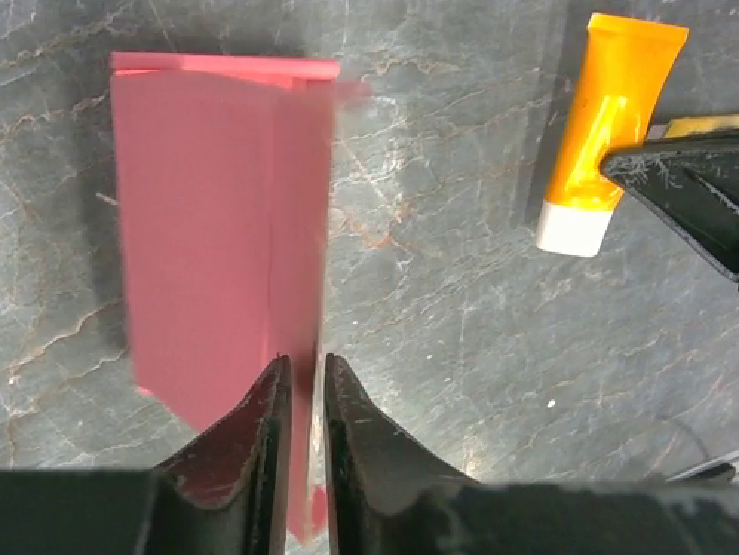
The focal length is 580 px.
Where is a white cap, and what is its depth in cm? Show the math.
Pixel: (567, 230)
Opposite edges: (537, 224), (605, 235)
Size in the image = √((605 − 537)² + (235 − 224)²) = 69 px
Actual size ≈ 3.6 cm
Distance = focal length × actual size / size in the image = 580 × 3.6 / 69 = 30.3 cm
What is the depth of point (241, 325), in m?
0.189
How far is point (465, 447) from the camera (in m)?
0.398
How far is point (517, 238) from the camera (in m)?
0.334
